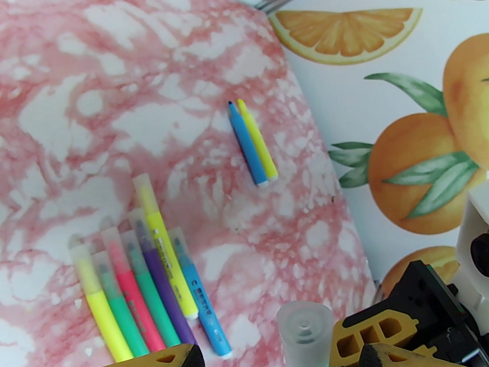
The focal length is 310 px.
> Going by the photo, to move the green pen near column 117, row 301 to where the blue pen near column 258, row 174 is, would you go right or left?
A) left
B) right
B
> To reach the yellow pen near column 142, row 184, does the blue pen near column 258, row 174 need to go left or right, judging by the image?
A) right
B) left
B
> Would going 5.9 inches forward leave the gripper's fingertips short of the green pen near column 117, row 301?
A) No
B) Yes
A
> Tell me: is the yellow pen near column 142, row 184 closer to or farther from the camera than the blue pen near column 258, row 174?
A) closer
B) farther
A
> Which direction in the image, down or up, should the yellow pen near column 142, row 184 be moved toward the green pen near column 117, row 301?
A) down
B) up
A
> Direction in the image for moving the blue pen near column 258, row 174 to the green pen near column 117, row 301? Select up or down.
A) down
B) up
A
